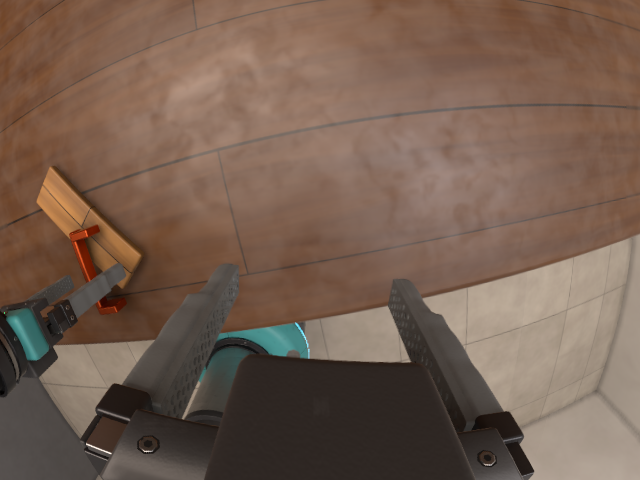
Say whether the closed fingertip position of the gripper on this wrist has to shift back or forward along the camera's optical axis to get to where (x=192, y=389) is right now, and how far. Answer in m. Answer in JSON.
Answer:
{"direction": "back", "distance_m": 0.074}

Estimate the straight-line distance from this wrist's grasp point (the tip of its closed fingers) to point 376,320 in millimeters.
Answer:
1096

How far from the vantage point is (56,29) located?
0.831 ft

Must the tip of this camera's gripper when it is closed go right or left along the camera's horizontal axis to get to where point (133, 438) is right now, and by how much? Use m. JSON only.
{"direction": "left", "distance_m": 0.034}

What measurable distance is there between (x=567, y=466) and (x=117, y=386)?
2.100 metres

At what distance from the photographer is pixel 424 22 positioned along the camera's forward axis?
27.5cm

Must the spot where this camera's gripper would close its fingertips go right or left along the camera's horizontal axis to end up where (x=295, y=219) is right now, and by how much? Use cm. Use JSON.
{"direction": "left", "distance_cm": 2.3}

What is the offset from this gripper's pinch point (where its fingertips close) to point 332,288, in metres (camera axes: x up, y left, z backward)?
(-0.030, -0.016, -0.188)

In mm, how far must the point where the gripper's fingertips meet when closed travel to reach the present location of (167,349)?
91

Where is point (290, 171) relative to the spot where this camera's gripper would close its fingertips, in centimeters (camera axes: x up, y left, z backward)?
(9.4, 2.8, -15.2)

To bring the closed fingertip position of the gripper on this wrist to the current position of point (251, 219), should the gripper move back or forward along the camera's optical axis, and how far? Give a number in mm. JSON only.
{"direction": "forward", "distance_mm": 164}

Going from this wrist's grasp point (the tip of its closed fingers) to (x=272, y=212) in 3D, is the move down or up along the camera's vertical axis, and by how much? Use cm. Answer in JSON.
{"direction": "up", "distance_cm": 5.3}

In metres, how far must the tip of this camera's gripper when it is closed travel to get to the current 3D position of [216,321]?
0.061

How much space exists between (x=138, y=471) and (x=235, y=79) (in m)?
0.329

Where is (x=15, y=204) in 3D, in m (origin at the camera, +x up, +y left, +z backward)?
(0.052, 0.448, -0.316)

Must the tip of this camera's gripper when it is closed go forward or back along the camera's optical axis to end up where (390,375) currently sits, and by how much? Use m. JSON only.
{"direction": "back", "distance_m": 0.122}

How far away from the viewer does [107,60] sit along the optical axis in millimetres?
275

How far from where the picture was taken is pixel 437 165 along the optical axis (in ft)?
1.045

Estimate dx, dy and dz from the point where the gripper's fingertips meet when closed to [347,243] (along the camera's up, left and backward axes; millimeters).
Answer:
(21, -32, -174)

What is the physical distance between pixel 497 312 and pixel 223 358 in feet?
3.678
